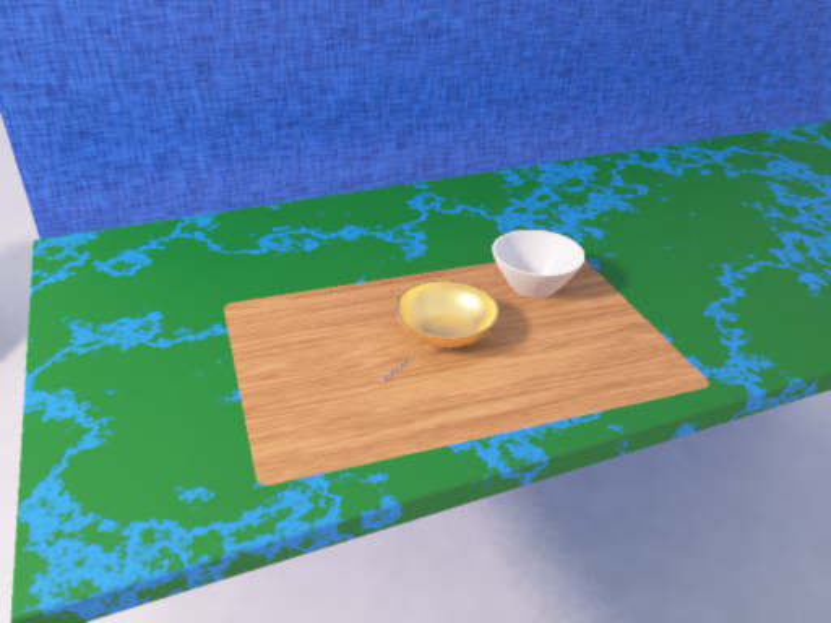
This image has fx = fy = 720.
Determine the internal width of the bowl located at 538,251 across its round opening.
4 inches.

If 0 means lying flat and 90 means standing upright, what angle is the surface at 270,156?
90 degrees.

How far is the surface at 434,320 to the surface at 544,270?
7 inches.

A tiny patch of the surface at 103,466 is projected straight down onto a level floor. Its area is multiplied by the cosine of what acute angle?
0 degrees.

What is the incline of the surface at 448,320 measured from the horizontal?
1 degree.

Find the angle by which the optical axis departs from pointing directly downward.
56 degrees.

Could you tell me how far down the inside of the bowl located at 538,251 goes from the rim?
2 inches.

